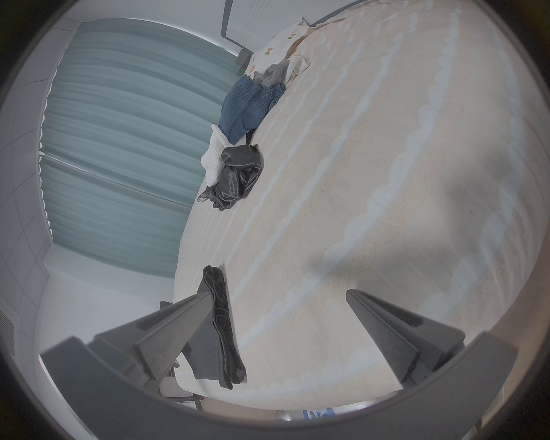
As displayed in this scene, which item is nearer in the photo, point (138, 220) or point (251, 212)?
point (251, 212)

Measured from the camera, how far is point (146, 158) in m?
1.18

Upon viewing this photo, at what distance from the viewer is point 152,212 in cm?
154.1

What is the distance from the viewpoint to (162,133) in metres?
1.12

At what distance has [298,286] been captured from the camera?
135 millimetres

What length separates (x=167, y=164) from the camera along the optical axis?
4.309 ft

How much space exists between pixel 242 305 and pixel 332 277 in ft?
0.51

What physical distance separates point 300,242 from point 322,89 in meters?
0.24

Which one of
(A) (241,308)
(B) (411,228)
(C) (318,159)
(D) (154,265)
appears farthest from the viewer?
(D) (154,265)

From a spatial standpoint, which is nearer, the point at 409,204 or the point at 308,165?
the point at 409,204

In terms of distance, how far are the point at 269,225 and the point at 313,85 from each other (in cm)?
27.2

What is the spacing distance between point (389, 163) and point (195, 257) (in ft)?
2.17

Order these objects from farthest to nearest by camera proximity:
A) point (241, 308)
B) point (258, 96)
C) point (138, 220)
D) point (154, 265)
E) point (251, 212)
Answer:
1. point (154, 265)
2. point (138, 220)
3. point (258, 96)
4. point (251, 212)
5. point (241, 308)

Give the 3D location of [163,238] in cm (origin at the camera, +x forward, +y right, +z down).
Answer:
(180.7, -158.1, 26.4)

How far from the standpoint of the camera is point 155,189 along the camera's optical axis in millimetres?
1406

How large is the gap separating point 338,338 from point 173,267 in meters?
2.81

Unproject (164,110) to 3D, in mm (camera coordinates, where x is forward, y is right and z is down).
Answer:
(999, -1042, -1036)

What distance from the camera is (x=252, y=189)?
28.4 centimetres

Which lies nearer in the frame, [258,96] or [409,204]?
[409,204]

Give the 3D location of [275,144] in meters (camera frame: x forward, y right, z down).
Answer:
(0.261, 0.001, -0.142)

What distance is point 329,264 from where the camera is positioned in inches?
4.61

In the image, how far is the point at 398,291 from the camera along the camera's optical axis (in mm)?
70

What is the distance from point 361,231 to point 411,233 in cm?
3.7
